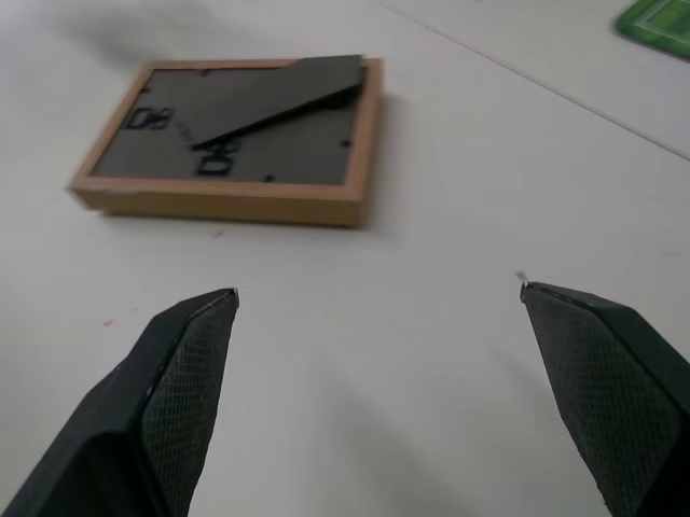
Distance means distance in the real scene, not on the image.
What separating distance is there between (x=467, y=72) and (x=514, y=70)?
2.7 cm

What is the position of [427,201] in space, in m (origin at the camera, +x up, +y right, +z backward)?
(0.026, 0.041, -0.201)

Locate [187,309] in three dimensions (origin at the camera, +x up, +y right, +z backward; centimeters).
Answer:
(-1.0, -2.9, -8.1)

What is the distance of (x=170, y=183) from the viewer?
8.10 inches

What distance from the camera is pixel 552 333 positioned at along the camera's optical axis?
3.54 inches

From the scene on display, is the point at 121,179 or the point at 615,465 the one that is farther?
the point at 121,179

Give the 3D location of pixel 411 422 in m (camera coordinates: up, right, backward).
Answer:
(-0.055, 0.024, -0.142)

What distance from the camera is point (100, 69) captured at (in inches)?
11.83

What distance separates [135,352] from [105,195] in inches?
6.82

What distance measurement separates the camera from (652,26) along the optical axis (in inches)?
9.66

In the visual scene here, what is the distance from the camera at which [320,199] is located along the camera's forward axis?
0.19m

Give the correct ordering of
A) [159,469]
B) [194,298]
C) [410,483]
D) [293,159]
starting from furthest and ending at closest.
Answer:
[293,159] > [410,483] > [194,298] > [159,469]

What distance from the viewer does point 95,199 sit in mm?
216

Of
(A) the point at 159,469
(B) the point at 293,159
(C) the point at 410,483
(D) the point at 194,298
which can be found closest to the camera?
(A) the point at 159,469

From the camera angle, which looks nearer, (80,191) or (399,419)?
(399,419)

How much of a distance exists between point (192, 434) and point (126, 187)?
0.561 feet

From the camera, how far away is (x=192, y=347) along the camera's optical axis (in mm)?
73

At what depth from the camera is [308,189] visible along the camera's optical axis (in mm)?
193

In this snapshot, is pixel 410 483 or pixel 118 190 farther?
pixel 118 190

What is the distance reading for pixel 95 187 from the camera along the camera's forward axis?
0.696 ft

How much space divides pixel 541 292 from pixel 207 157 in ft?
0.57

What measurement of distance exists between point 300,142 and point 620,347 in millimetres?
172

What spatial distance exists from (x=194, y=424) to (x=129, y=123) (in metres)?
0.21
